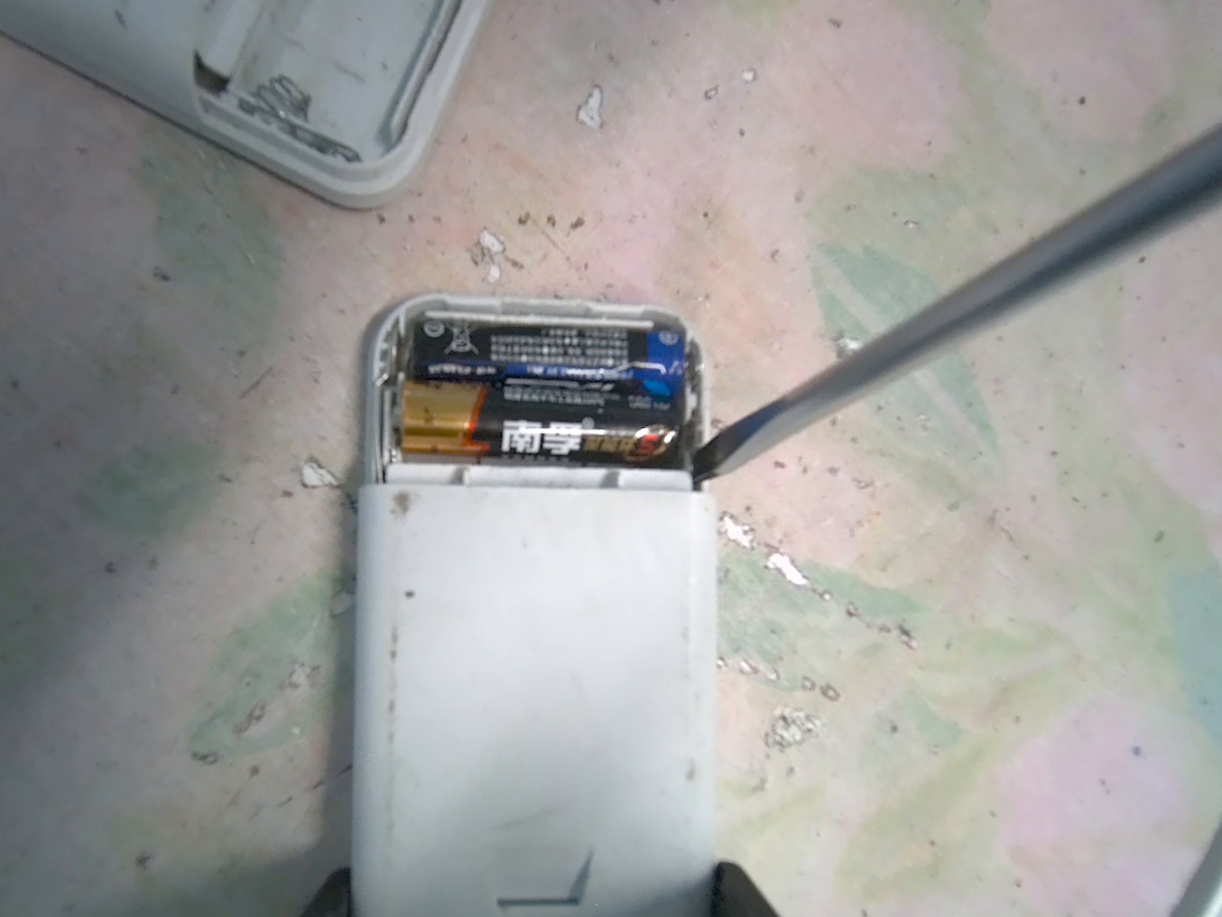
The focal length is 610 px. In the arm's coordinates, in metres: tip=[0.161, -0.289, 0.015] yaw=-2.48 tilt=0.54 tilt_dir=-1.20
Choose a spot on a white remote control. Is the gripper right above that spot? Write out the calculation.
White remote control: at (532, 680)
Spot straight below the gripper: (525, 894)
Error right in the image ≈ -0.001 m
Error up in the image ≈ 0.033 m
Image right, in the arm's axes = (cos(yaw), sin(yaw)) = (cos(-2.48), sin(-2.48)) = (-0.789, -0.614)
Image up, in the arm's axes = (-sin(yaw), cos(yaw)) = (0.614, -0.789)
Move = error right · image right + error up · image up = -0.001 · (-0.789, -0.614) + 0.033 · (0.614, -0.789) = (0.021, -0.025) m
Target = tip + move = (0.161, -0.289) + (0.021, -0.025) = (0.182, -0.314) m
Length of the move = √(0.021² + (-0.025)²) = 0.033 m
Lined up (within 0.02 m)? 0.033 ≥ 0.02, so no
